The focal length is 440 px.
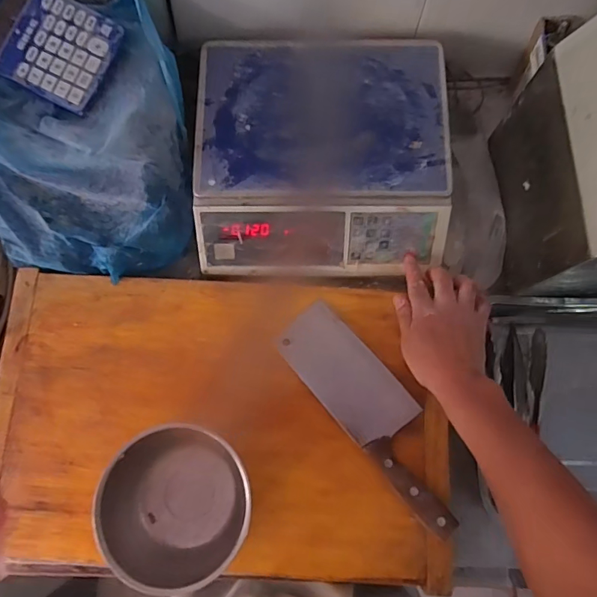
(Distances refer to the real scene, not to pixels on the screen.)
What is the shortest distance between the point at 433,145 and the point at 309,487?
456 mm

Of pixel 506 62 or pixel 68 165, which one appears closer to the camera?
pixel 68 165

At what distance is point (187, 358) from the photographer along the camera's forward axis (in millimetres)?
570

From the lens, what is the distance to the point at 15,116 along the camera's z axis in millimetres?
535

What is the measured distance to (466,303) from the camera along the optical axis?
0.534 m

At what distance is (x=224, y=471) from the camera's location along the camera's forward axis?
538 millimetres

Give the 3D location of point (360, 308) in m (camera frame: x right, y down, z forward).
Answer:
(0.082, 0.013, 0.580)

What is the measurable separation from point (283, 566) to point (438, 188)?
0.488m

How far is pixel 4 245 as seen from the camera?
60.0 centimetres

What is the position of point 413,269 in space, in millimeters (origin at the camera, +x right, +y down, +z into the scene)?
(151, -38, 575)

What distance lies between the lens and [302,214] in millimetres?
561

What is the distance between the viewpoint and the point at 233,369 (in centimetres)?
56.3

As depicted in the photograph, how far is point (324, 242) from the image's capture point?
581 mm

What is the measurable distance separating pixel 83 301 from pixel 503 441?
532mm

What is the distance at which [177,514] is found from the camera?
53.0 centimetres

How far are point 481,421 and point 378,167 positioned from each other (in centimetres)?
31.7

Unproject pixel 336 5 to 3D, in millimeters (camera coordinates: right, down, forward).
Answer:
(53, -414, 620)

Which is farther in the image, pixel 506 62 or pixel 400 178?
pixel 506 62

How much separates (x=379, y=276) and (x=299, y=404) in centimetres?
21.3

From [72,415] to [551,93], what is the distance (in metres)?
0.685

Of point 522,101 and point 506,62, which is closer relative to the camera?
point 522,101
